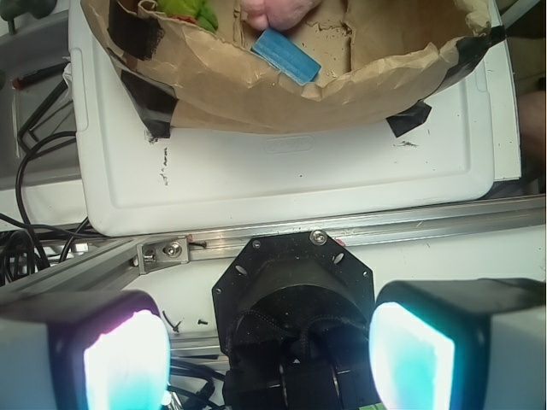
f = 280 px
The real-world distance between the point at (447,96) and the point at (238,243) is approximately 26.4 centimeters.
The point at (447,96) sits 27.9 centimeters from the camera.
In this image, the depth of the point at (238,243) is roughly 28.3 centimeters.
